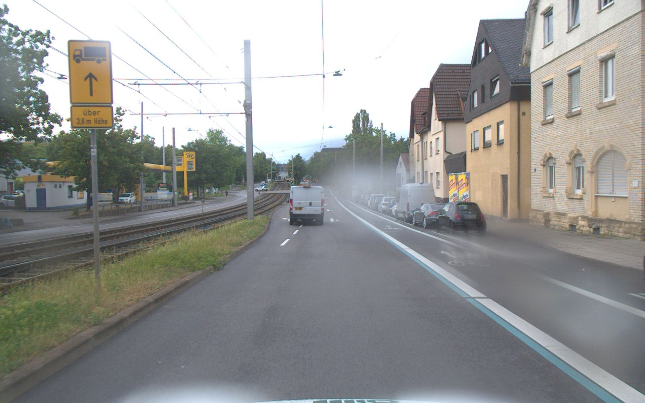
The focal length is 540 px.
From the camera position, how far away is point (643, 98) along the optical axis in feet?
58.5

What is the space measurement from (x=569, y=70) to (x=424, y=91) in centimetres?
4251

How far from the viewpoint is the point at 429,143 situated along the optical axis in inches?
2318

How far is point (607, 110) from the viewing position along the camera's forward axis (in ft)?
65.9

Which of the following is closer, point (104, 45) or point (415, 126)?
point (104, 45)

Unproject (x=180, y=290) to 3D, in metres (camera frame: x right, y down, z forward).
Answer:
(-2.41, 1.43, 8.85)

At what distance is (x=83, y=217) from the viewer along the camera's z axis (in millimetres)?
47332

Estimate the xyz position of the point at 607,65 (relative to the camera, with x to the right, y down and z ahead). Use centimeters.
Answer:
(1058, -479, 2054)

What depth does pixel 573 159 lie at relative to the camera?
76.6ft

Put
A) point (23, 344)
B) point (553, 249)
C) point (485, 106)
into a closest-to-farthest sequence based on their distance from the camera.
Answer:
point (23, 344)
point (553, 249)
point (485, 106)

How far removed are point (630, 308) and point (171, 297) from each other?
684 centimetres

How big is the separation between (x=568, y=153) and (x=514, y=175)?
7.76 metres

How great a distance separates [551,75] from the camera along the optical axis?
994 inches

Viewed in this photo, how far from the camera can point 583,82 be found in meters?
22.0

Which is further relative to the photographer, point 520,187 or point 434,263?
point 520,187

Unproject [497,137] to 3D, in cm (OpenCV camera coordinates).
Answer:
(1056, -357, 3369)

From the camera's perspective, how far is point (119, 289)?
27.1 ft

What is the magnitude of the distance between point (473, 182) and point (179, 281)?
3315 centimetres

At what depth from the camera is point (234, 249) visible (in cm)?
1538

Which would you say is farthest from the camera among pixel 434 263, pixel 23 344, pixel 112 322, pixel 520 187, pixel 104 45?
pixel 520 187

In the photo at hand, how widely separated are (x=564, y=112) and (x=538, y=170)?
3.89 m

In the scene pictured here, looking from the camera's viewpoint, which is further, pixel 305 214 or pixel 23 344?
pixel 305 214

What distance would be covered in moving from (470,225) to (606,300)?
16.1 m
